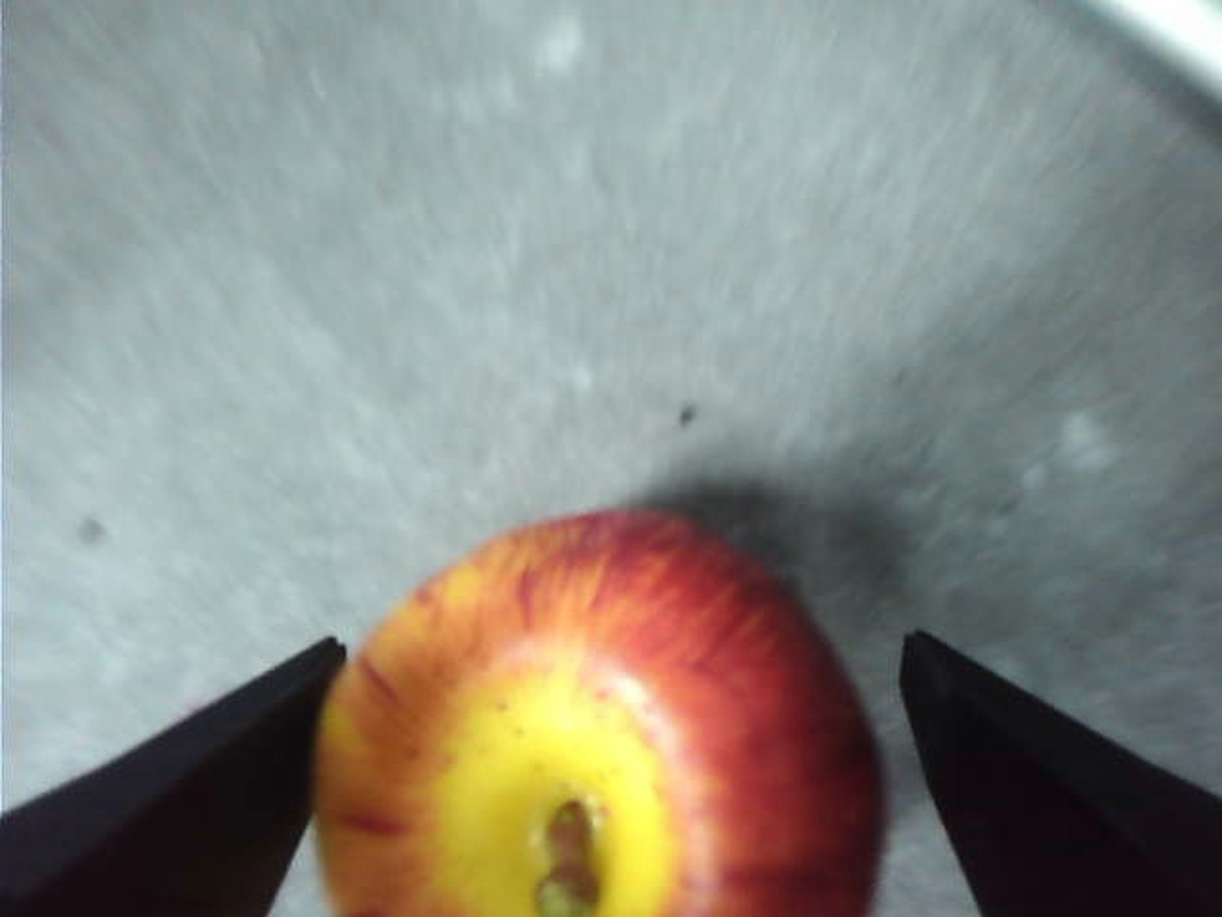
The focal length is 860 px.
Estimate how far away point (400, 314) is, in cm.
17.0
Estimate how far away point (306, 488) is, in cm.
16.9
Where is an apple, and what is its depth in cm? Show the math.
Pixel: (600, 725)
Endpoints: (323, 713), (862, 713)
Apparent span = 862 − 323 = 539 px
Actual span ≈ 6.3 cm
Depth = focal length × actual span / apparent span = 860 × 6.3 / 539 = 10.1 cm
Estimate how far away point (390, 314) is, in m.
0.17
